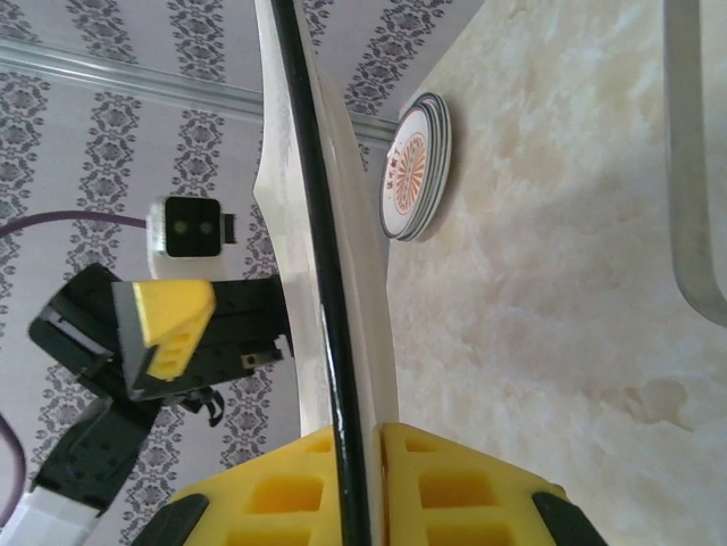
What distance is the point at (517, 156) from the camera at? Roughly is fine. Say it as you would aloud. Forty-two centimetres.
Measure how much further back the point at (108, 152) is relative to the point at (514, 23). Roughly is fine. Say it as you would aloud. Twenty-seven centimetres.
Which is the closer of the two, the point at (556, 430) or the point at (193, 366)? The point at (193, 366).
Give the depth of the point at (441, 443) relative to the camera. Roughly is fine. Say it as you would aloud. Eight centimetres.
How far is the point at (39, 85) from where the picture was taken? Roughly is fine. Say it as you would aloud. Seventy centimetres.
